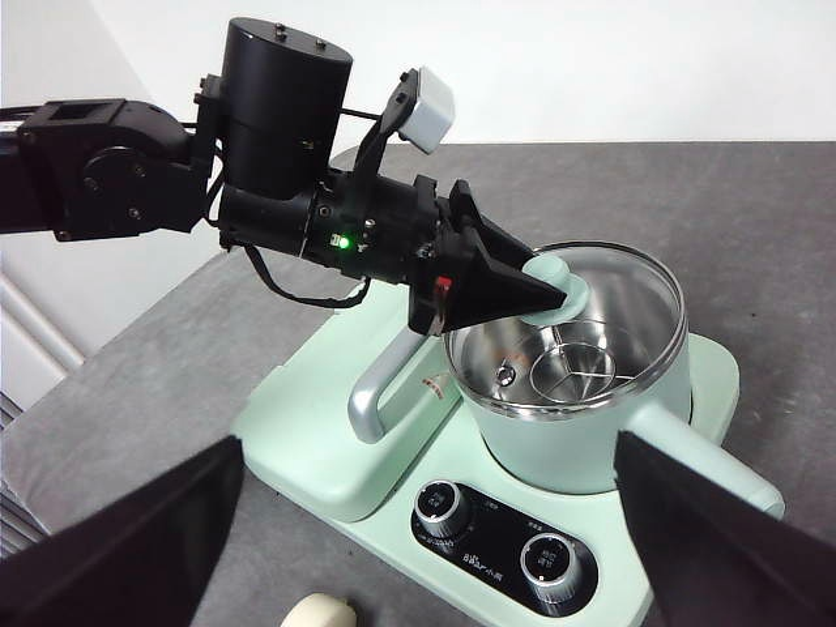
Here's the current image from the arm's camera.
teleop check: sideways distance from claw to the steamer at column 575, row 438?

3.4 in to the right or so.

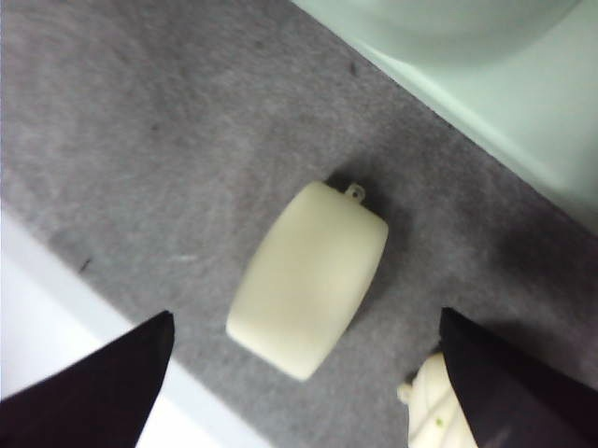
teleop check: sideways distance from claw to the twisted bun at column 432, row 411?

1.6 in to the right or so.

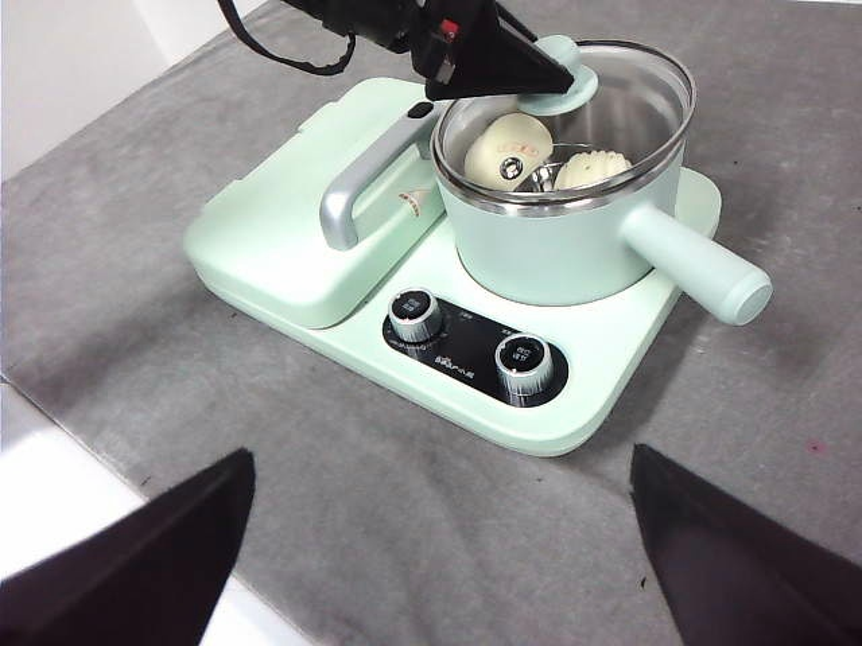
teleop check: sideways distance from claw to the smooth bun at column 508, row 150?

1.8 in to the right or so.

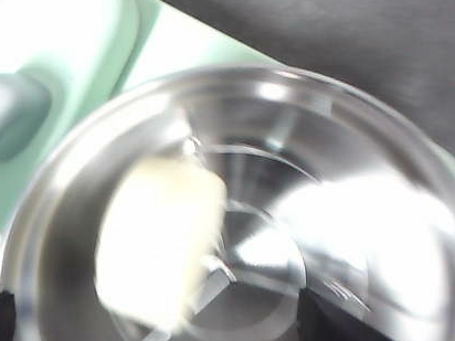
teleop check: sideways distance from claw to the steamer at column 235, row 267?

1.3 in to the right or so.

